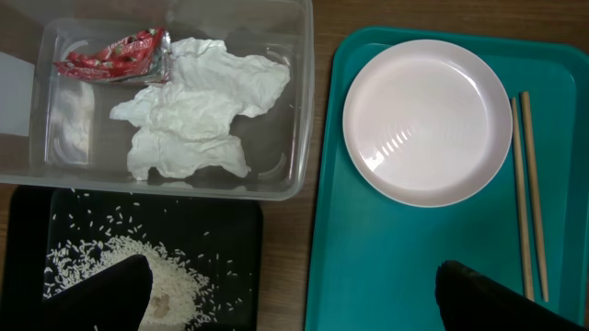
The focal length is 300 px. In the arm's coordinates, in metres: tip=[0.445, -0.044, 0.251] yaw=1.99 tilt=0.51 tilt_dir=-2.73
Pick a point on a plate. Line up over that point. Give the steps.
Plate: pixel (428, 128)
Where the gripper would land: (293, 206)
Gap right in the image ≈ 0.156 m
Gap up in the image ≈ 0.094 m
Image right, in the arm's axes = (cos(yaw), sin(yaw)) = (cos(1.99), sin(1.99)) = (-0.407, 0.913)
Image up, in the arm's axes = (-sin(yaw), cos(yaw)) = (-0.913, -0.407)
Move = gap right × image right + gap up × image up = 0.156 × (-0.407, 0.913) + 0.094 × (-0.913, -0.407) = (-0.149, 0.104) m
New position = tip + move = (0.445, -0.044) + (-0.149, 0.104) = (0.296, 0.060) m
Distance to move = √((-0.149)² + 0.104²) = 0.182 m
Lined up before the move (within 0.02 m)? 0.182 ≥ 0.02, so no
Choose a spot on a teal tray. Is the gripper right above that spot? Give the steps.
Teal tray: pixel (385, 240)
Where the gripper would land: (293, 206)
Gap right in the image ≈ 0.107 m
Gap up in the image ≈ -0.038 m
Image right, in the arm's axes = (cos(yaw), sin(yaw)) = (cos(1.99), sin(1.99)) = (-0.407, 0.913)
Image up, in the arm's axes = (-sin(yaw), cos(yaw)) = (-0.913, -0.407)
Move = gap right × image right + gap up × image up = 0.107 × (-0.407, 0.913) + (-0.038) × (-0.913, -0.407) = (-0.009, 0.113) m
New position = tip + move = (0.445, -0.044) + (-0.009, 0.113) = (0.436, 0.069) m
Distance to move = √((-0.009)² + 0.113²) = 0.113 m
Lined up (within 0.02 m)? 0.113 ≥ 0.02, so no
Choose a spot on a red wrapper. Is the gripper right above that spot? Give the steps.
Red wrapper: pixel (132, 61)
Where the gripper would land: (293, 206)
Gap right in the image ≈ -0.175 m
Gap up in the image ≈ 0.156 m
Image right, in the arm's axes = (cos(yaw), sin(yaw)) = (cos(1.99), sin(1.99)) = (-0.407, 0.913)
Image up, in the arm's axes = (-sin(yaw), cos(yaw)) = (-0.913, -0.407)
Move = gap right × image right + gap up × image up = -0.175 × (-0.407, 0.913) + 0.156 × (-0.913, -0.407) = (-0.071, -0.223) m
New position = tip + move = (0.445, -0.044) + (-0.071, -0.223) = (0.374, -0.267) m
Distance to move = √((-0.071)² + (-0.223)²) = 0.234 m
Lined up (within 0.02 m)? 0.234 ≥ 0.02, so no
